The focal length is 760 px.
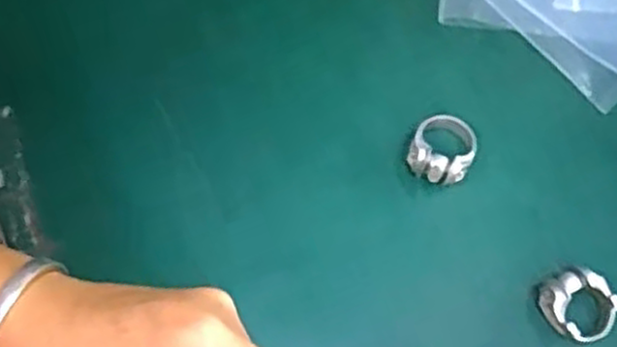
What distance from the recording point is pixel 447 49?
369 mm

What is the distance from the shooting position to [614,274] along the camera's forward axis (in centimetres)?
33.9

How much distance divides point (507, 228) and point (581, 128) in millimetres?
59

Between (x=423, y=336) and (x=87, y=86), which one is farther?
(x=87, y=86)

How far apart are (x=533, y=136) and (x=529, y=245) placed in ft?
0.166

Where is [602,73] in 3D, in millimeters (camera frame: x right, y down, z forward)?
(135, -46, 367)

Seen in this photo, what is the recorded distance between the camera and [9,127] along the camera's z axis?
351 mm

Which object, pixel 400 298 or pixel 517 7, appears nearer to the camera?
pixel 400 298

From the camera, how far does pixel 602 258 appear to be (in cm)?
34.1

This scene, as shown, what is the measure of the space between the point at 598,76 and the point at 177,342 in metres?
0.235

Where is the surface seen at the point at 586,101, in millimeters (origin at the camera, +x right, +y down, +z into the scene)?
(125, -32, 358)

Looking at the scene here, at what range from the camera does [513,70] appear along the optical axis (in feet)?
1.195

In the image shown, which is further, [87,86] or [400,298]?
[87,86]

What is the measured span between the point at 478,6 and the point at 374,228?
0.381ft

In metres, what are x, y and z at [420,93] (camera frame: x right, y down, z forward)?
(0.052, -0.037, 0.362)

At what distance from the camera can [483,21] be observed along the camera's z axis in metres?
0.367

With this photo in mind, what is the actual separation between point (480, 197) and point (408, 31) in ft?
0.290

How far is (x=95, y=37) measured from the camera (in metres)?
0.392

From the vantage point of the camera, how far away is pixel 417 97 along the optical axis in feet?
1.187

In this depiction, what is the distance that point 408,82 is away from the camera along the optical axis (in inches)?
14.44

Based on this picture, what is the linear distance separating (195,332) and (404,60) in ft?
0.595
